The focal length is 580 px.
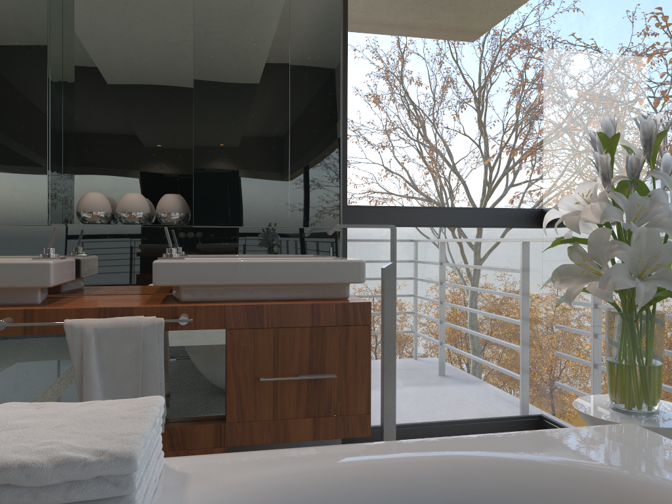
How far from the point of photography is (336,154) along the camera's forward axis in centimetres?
252

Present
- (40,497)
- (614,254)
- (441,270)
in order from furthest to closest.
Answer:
1. (441,270)
2. (614,254)
3. (40,497)

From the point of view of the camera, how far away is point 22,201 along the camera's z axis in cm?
223

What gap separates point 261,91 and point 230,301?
3.01ft

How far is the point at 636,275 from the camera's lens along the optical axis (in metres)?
1.46

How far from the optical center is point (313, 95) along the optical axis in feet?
8.18

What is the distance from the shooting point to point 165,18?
2568 mm

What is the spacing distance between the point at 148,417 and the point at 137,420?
22 mm

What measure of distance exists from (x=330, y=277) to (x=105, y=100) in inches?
51.0

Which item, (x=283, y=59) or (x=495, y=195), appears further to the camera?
(x=495, y=195)

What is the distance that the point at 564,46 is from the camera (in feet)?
16.8

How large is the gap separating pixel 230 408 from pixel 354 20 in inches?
287

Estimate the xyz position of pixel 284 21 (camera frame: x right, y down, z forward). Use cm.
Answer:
(-22, -95, 245)

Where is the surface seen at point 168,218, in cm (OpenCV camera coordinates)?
(-69, -12, 240)

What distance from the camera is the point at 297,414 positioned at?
202cm

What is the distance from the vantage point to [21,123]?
87.8 inches

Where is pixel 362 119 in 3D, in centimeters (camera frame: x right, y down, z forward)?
(23, -109, 501)

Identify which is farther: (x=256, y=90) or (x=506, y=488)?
(x=256, y=90)

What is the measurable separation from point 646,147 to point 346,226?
43.0 inches

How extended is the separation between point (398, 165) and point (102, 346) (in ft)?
12.3

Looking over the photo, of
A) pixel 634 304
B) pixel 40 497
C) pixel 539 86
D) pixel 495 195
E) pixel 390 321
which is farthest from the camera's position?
pixel 539 86

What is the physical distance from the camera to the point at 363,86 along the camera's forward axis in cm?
509

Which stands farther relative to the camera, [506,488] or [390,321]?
[390,321]
